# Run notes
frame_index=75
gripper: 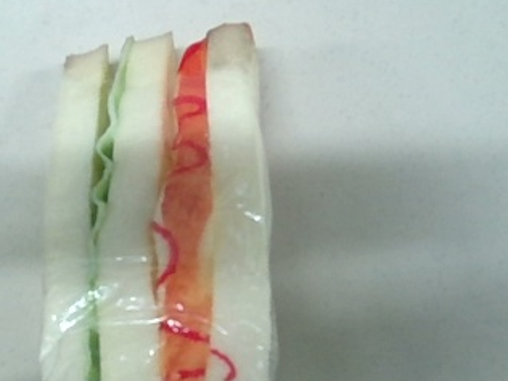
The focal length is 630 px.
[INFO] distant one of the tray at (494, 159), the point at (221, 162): the tray at (494, 159)
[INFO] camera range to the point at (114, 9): 179 mm
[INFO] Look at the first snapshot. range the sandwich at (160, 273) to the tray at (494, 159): 129 mm
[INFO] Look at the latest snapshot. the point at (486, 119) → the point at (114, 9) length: 116 mm
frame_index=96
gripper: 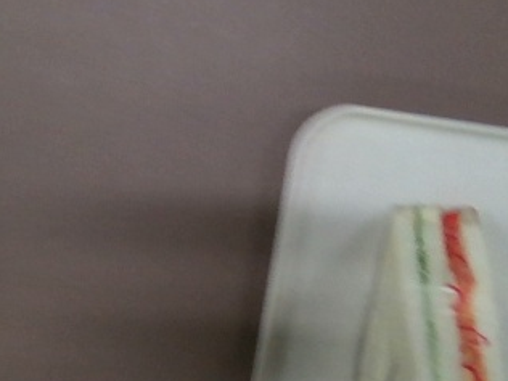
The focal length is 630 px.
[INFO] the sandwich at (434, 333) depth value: 325 mm
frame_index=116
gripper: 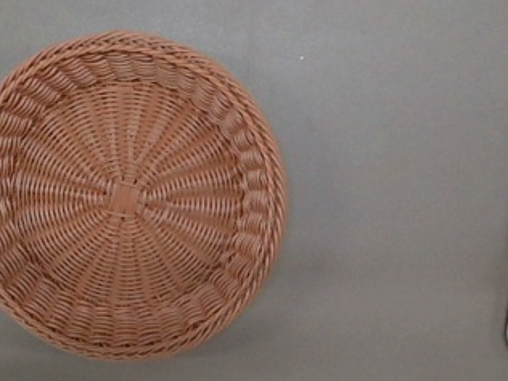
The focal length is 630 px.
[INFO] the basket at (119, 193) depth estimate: 592 mm
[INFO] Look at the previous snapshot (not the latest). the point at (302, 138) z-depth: 373 mm
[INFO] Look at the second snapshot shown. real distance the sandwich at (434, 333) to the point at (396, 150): 110 mm
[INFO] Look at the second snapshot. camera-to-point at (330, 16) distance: 368 mm
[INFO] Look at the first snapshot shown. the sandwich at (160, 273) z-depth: 113 mm
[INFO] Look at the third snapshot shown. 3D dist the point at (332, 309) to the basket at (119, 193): 243 mm
